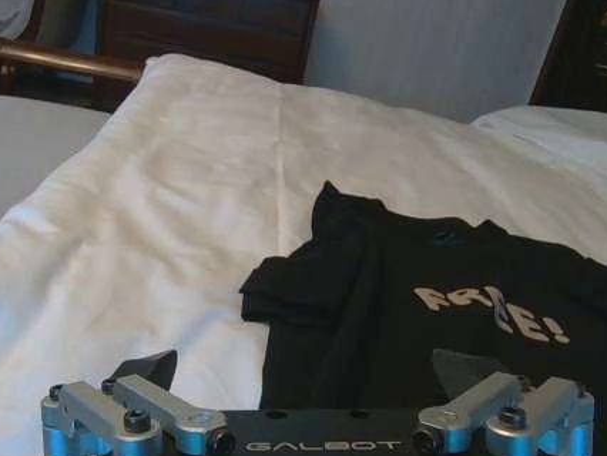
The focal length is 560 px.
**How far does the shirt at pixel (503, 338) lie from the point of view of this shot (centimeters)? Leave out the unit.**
54.4

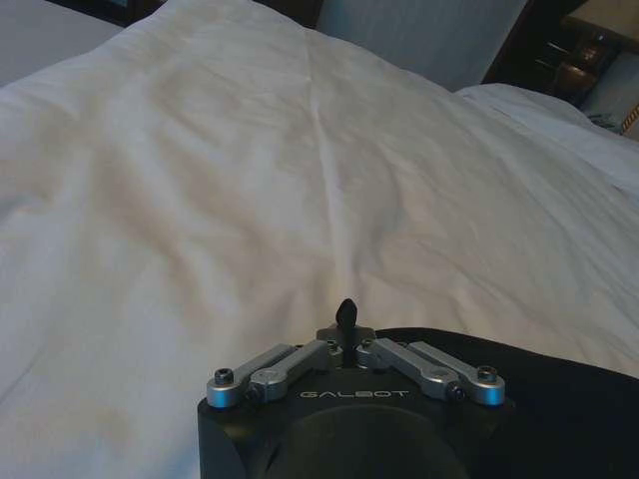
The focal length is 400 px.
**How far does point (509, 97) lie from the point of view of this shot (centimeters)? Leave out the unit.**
135.5

